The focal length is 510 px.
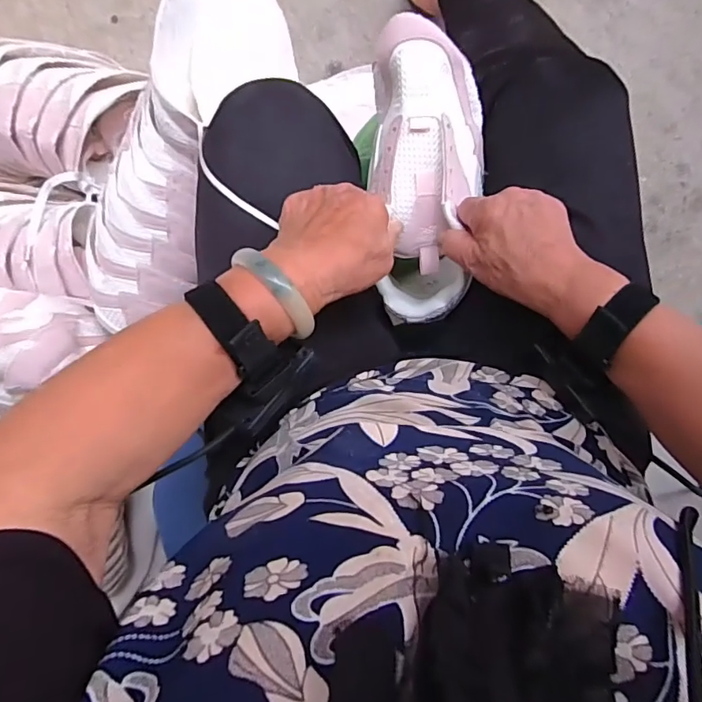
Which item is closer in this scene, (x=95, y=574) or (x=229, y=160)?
(x=95, y=574)

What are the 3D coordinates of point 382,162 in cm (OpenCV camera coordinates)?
(2.7, -14.7, 39.3)

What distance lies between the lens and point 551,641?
0.18 meters

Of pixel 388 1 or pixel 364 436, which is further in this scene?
pixel 388 1

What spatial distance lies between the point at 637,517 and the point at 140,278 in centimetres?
47.6

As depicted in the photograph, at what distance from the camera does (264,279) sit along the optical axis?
0.991ft

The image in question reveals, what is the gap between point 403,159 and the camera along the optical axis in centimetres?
38.9

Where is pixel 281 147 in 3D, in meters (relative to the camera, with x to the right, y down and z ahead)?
(-0.048, -0.151, 0.382)

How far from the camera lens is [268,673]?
0.18 metres

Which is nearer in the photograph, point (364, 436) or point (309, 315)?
point (364, 436)

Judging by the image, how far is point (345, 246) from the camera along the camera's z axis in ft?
1.07

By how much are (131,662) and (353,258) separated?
0.23 meters

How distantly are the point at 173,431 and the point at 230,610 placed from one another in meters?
0.12

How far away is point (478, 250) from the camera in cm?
34.9

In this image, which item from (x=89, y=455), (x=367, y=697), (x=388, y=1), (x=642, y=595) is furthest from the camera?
(x=388, y=1)

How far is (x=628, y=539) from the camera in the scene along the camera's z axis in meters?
0.21

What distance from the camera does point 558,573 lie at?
0.20 metres

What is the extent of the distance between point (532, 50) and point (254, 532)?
0.43 meters

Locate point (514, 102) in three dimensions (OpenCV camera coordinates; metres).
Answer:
(0.138, -0.206, 0.409)

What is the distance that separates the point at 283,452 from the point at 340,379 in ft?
0.24

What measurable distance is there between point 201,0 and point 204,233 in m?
0.27

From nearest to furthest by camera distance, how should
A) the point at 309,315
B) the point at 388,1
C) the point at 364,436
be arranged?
the point at 364,436
the point at 309,315
the point at 388,1

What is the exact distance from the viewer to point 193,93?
20.56 inches
